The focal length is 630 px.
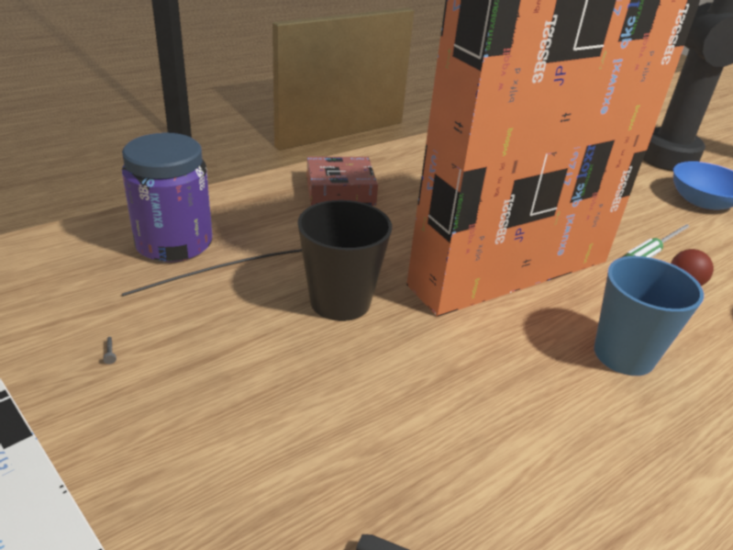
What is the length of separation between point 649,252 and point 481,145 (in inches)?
11.42

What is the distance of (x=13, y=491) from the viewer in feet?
1.180

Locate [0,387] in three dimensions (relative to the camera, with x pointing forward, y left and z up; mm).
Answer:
(420, 244, -75)

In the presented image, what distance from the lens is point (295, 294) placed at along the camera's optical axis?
1.932 feet

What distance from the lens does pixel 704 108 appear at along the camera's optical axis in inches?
32.65

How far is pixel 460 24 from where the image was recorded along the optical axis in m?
0.451

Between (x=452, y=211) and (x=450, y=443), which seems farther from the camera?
(x=452, y=211)

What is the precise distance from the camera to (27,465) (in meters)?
0.374

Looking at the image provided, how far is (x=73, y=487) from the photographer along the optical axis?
41.0cm

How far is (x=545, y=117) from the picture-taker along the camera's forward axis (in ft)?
1.645

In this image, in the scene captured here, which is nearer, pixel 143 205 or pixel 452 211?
pixel 452 211

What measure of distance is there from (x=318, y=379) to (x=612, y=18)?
1.173 feet

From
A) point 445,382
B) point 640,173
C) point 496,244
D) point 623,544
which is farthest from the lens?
point 640,173

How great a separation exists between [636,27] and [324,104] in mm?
2057

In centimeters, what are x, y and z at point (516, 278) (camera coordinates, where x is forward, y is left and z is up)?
(60.5, -14.4, -0.4)

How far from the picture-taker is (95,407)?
46.4cm

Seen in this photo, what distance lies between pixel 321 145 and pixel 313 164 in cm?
182.5
